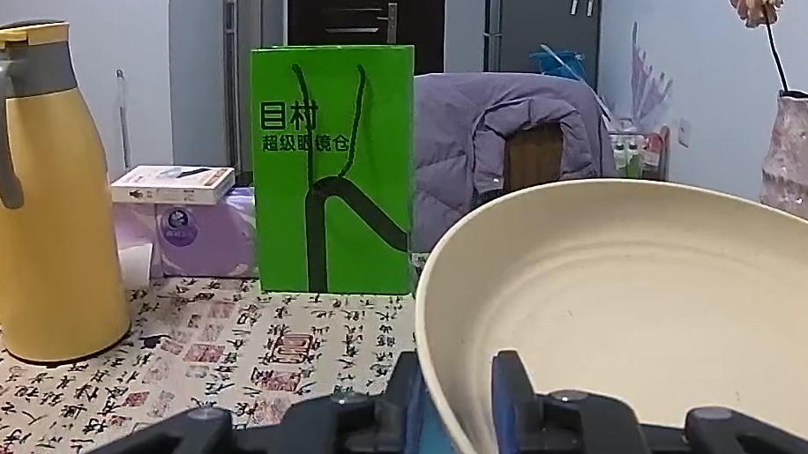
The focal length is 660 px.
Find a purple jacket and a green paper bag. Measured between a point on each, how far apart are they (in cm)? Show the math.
Purple jacket: at (467, 115), depth ≈ 142.6 cm
Green paper bag: at (334, 182), depth ≈ 72.1 cm
Gap across the image ≈ 23.0 cm
Depth gap = 142.6 − 72.1 = 70.5 cm
Straight-line distance = √(gap across the image² + depth gap²) = √(23.0² + 70.5²) = 74.2 cm
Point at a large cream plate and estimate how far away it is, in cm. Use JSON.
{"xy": [668, 298], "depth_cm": 22.9}
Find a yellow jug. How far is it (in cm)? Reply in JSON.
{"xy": [41, 159], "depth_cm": 50.2}
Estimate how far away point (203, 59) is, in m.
3.251
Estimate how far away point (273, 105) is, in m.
0.698
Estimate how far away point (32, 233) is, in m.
0.508
